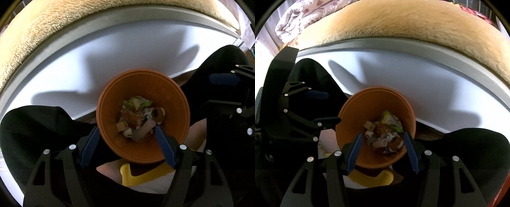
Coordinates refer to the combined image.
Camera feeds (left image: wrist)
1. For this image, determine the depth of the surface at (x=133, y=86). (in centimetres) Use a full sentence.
The surface at (x=133, y=86) sits 31.6cm from the camera.
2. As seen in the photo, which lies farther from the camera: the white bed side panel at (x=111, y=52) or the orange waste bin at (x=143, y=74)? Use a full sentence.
Comparing how far the white bed side panel at (x=111, y=52) and the orange waste bin at (x=143, y=74) are from the camera, the farther is the orange waste bin.
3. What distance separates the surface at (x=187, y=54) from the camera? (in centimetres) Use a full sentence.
The distance from the camera to the surface at (x=187, y=54) is 27.8cm.
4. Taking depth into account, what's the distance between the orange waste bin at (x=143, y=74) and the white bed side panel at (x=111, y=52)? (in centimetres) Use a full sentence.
Between the orange waste bin at (x=143, y=74) and the white bed side panel at (x=111, y=52), the distance is 12.1cm.
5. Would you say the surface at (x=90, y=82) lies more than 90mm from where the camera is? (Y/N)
Y
